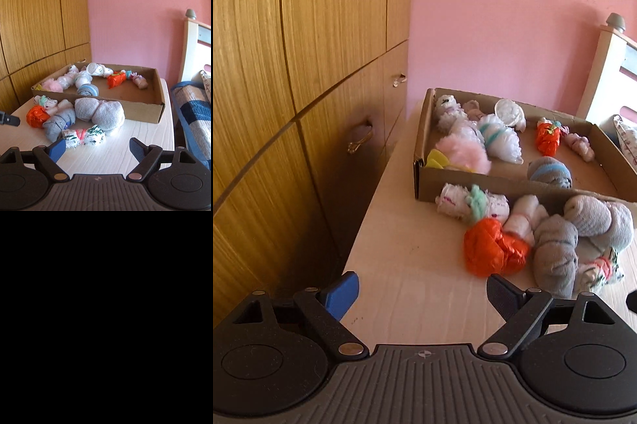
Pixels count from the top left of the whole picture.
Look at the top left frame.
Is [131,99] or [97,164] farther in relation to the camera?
[131,99]

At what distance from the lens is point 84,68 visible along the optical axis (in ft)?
1.369

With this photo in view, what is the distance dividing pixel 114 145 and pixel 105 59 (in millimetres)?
775

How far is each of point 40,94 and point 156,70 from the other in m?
0.333

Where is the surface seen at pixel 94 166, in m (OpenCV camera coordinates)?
(-0.015, 0.087, 0.164)

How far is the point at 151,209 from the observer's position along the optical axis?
0.034 metres

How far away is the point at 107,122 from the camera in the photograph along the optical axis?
197 mm

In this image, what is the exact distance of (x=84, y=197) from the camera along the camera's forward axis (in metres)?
0.041

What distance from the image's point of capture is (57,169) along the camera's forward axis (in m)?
0.059

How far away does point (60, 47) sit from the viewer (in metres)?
0.521

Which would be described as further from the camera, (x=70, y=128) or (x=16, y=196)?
(x=70, y=128)

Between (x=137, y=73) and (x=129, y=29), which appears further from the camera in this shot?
(x=129, y=29)

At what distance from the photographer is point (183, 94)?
0.609 m

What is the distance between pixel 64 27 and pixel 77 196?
64.2 cm

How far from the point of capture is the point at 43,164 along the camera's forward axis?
62 mm

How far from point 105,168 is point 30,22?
1.605 ft

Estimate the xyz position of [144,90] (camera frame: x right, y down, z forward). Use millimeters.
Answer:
(107, -42, 340)
